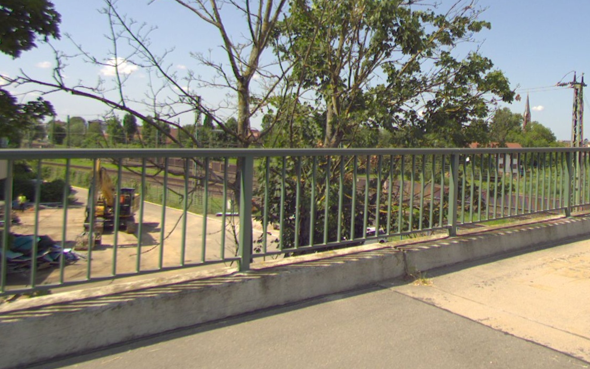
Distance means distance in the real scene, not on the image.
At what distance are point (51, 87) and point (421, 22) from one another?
217 inches

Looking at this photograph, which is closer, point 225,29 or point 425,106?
point 225,29

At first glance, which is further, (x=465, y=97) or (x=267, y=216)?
(x=465, y=97)

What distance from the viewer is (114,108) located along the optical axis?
9.02 metres

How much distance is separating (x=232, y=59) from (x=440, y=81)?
4020mm

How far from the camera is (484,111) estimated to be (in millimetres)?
8994

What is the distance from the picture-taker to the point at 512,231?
4833 centimetres

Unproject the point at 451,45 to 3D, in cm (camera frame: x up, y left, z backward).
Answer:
(269, -317, -1017)

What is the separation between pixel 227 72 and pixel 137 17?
6.98 feet

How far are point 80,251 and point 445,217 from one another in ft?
106

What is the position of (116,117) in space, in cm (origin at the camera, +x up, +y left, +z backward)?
(106, 283, -882)

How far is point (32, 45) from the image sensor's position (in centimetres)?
658

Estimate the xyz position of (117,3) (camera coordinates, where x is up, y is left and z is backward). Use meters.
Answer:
(2.25, 2.26, -6.96)

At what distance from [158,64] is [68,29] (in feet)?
3.94

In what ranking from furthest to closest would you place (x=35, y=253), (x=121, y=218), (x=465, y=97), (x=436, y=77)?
(x=121, y=218) > (x=35, y=253) > (x=465, y=97) > (x=436, y=77)

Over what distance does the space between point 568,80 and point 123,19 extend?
102 ft

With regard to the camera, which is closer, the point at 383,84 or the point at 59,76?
the point at 59,76

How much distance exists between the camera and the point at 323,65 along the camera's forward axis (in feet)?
29.4

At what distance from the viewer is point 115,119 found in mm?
8865

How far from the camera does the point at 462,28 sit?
983cm

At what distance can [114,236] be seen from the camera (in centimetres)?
4347

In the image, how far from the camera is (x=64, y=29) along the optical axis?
706 centimetres

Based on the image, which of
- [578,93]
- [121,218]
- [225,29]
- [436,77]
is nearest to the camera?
[436,77]
